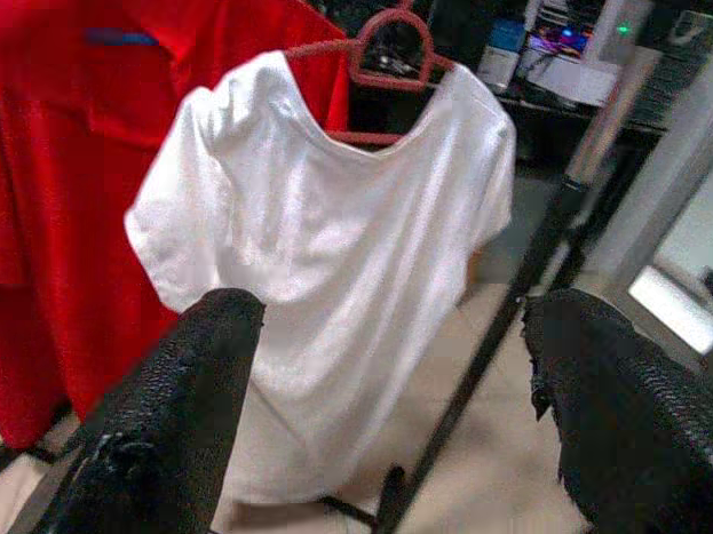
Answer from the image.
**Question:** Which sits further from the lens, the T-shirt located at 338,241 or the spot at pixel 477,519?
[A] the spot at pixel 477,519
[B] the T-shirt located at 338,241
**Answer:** A

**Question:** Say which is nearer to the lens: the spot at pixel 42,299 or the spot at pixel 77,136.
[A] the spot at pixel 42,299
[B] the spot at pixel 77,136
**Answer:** B

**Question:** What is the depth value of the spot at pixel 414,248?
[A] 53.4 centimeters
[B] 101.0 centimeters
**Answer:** A

